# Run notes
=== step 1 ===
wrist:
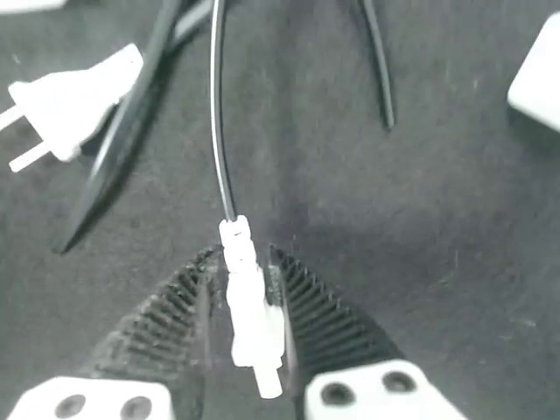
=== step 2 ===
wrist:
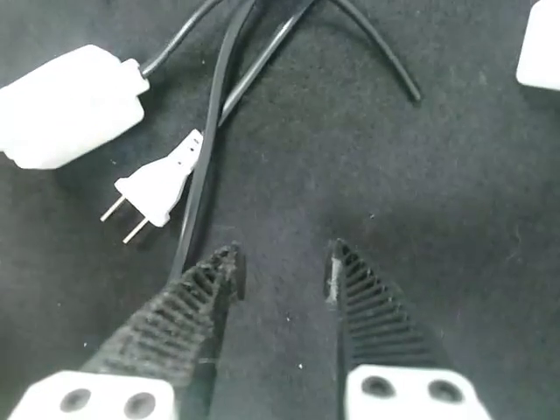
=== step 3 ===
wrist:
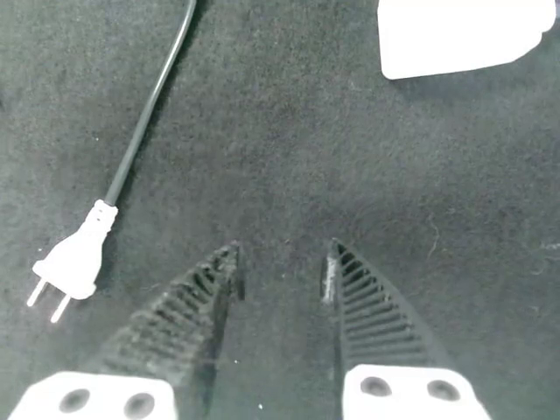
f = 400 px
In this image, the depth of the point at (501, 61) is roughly 14.3 centimeters.
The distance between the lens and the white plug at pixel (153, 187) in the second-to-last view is 15.3 centimeters.
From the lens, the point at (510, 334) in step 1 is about 15.8 centimeters away.
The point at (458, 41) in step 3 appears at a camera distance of 14.3 centimeters.
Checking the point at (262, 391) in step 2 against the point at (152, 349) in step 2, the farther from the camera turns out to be the point at (262, 391) in step 2.
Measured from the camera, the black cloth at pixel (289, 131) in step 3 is 15.5 centimeters away.
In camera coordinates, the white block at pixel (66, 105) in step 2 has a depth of 13.9 centimeters.
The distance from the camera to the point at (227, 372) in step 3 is 16.4 centimeters.
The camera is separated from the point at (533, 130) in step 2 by 15.0 centimeters.
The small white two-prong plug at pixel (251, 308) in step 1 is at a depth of 11.7 centimeters.
